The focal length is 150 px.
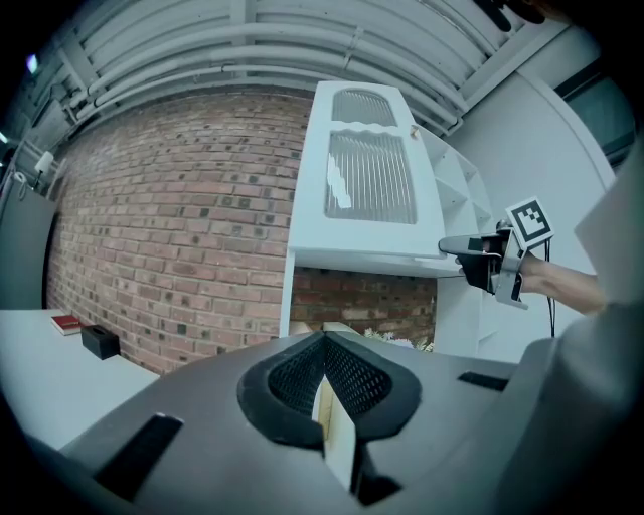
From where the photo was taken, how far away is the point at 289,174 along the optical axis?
62.9cm

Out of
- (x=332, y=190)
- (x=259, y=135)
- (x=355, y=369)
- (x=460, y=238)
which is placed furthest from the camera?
(x=259, y=135)

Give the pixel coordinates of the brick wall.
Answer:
(171,231)

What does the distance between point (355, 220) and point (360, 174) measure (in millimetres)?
111

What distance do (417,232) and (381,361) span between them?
261 millimetres

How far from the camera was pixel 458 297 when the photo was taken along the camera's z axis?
51.2 centimetres

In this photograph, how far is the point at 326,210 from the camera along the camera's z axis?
29.1 cm

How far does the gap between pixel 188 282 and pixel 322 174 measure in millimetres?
600

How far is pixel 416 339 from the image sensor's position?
656 mm

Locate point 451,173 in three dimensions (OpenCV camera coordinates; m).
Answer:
(0.627, -0.403, 0.555)

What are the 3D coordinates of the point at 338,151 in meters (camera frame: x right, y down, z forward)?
(0.038, -0.247, 0.316)

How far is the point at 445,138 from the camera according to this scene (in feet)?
3.486

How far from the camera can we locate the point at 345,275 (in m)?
0.614

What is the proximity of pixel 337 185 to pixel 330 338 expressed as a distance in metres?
0.286

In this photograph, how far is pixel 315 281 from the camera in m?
0.582

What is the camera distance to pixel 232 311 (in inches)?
19.46

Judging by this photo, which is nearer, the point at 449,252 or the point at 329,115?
the point at 449,252

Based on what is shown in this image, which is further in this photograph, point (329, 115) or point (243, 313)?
point (243, 313)
